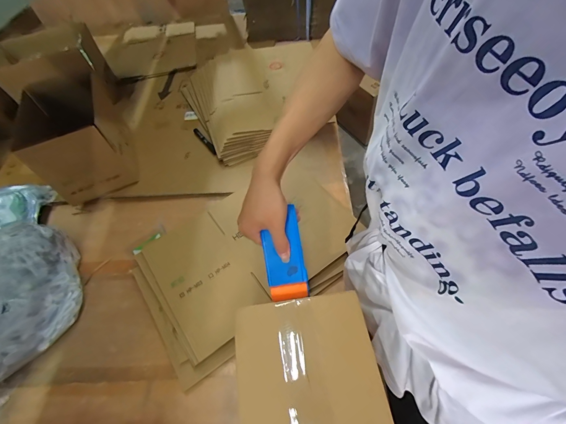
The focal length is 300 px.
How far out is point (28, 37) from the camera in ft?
3.039

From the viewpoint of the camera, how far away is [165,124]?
0.945 metres

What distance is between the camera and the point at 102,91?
3.197ft

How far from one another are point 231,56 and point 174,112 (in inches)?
11.67

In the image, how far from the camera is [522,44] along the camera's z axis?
15.7cm

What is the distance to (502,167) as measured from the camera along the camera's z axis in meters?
0.176

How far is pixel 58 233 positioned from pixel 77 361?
27.9 cm

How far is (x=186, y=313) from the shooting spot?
58.3 cm

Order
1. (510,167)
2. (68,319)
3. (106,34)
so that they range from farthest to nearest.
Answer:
1. (106,34)
2. (68,319)
3. (510,167)

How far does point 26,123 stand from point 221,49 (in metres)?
0.768

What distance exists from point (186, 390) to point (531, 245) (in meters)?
0.561

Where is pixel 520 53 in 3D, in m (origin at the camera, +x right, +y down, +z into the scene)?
(0.128, -0.085, 0.159)

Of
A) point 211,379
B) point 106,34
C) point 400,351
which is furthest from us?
point 106,34

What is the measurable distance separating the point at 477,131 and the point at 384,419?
334mm

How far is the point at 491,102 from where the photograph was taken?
17.8 cm

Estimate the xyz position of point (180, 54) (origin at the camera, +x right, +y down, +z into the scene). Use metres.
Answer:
(-0.412, -0.632, 1.187)

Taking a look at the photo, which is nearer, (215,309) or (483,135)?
(483,135)

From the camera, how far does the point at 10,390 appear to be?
563 millimetres

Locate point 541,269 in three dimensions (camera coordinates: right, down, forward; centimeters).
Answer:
(15.3, 3.4, 17.5)

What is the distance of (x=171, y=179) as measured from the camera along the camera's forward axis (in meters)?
0.798

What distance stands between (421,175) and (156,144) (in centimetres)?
81.0

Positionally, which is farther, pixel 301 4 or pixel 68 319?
pixel 301 4
